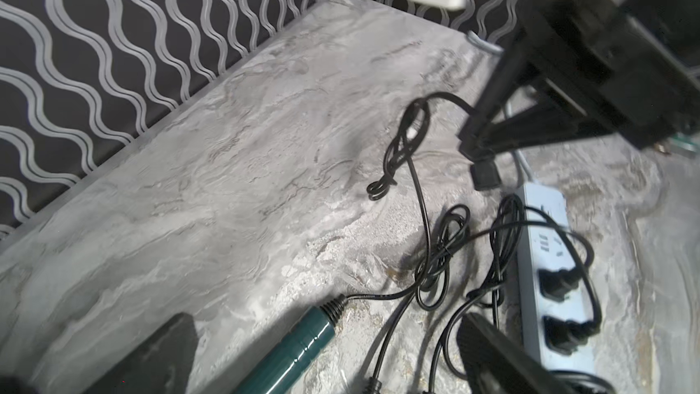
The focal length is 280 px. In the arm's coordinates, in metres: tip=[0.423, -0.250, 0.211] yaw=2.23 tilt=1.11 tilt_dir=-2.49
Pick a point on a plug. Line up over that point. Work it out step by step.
Plug: pixel (558, 282)
Going straight down, the gripper lands at: (326, 368)
Offset right in the image ≈ 0.213 m
Offset up in the image ≈ 0.059 m
Image right, in the arm's axes = (cos(yaw), sin(yaw)) = (cos(2.23), sin(2.23)) = (-0.612, 0.790)
Image up, in the arm's axes = (-sin(yaw), cos(yaw)) = (-0.790, -0.612)
Move = offset right × image right + offset up × image up = 0.213 × (-0.612, 0.790) + 0.059 × (-0.790, -0.612) = (-0.177, 0.132) m
Target = tip + move = (0.423, -0.250) + (-0.177, 0.132) = (0.246, -0.118) m
Distance to move = √((-0.177)² + 0.132²) = 0.221 m
Lined up before moving (within 0.02 m)? 0.221 ≥ 0.02, so no
